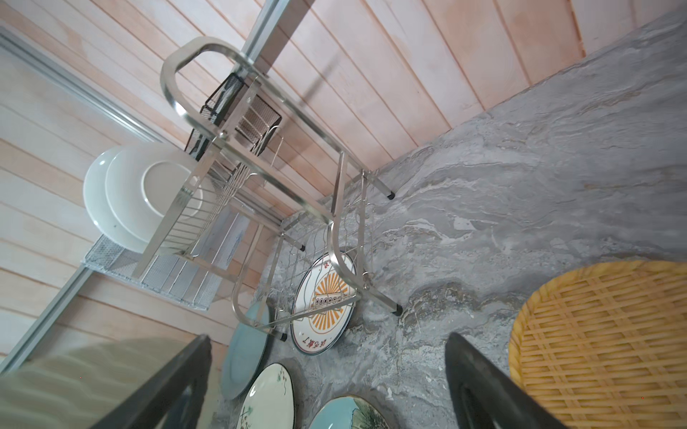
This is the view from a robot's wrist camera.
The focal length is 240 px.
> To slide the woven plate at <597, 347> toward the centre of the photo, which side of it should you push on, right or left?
right
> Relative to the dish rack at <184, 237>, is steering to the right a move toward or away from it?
away from
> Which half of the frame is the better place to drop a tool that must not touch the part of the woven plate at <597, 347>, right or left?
left
